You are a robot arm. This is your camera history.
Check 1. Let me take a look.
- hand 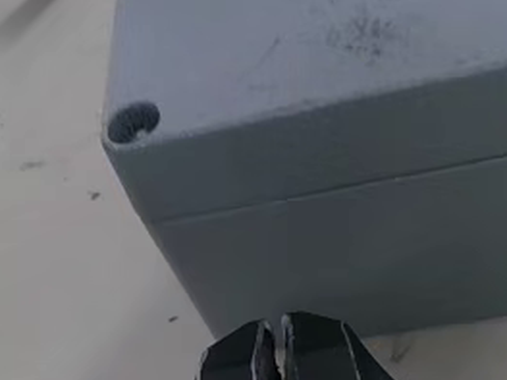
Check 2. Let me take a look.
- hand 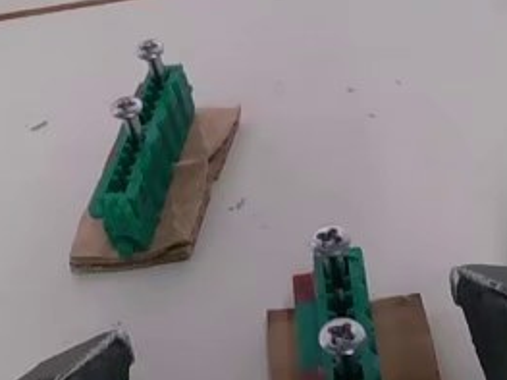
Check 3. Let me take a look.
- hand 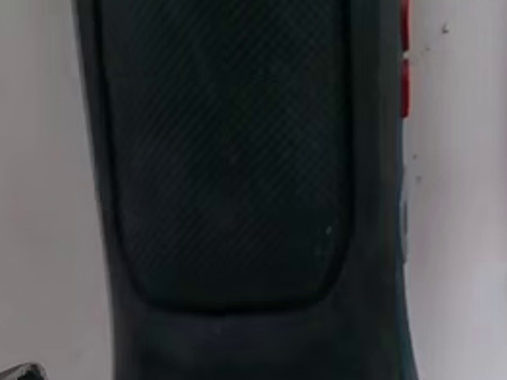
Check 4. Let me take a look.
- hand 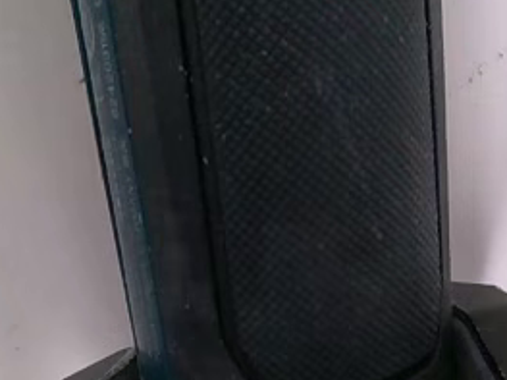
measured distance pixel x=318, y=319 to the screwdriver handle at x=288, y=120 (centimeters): 2
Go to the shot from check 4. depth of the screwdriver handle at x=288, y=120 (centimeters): 7
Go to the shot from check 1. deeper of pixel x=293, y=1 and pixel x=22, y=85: pixel x=22, y=85
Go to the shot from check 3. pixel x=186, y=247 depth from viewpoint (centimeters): 8
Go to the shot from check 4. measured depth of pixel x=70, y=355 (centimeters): 10
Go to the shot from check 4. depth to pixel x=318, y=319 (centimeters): 7
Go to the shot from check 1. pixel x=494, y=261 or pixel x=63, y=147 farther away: pixel x=63, y=147
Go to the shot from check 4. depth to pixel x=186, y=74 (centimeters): 7
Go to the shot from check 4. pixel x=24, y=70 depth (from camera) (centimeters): 9
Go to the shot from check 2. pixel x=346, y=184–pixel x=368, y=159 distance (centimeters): 1
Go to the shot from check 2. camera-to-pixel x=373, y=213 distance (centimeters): 14
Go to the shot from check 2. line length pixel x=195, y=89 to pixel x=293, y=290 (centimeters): 6
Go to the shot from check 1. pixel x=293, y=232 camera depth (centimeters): 10
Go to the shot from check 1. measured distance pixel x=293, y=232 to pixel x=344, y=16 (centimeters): 3
